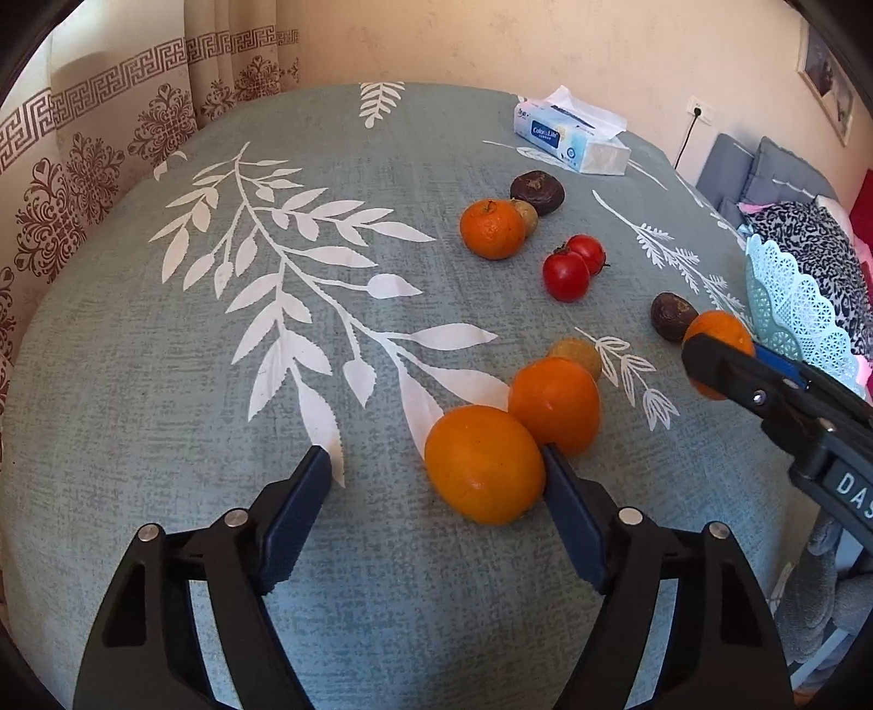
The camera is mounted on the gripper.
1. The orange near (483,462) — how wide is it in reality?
Just about 3.5 centimetres.
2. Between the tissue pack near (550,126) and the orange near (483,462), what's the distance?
37.1 centimetres or so.
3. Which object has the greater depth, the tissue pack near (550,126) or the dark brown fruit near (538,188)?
The farther one is the tissue pack.
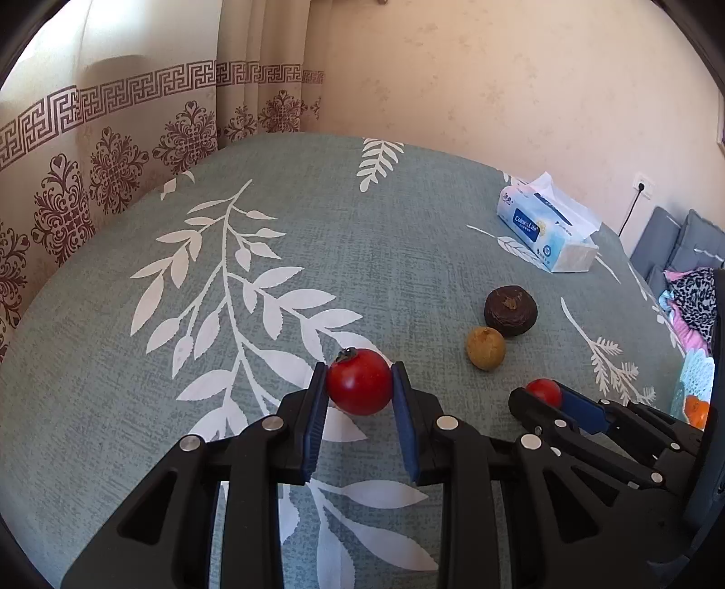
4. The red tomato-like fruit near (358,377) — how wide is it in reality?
Just about 2.7 centimetres.
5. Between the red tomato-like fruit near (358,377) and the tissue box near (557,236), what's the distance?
26.7 centimetres or so.
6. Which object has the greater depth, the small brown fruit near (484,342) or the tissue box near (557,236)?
The farther one is the tissue box.
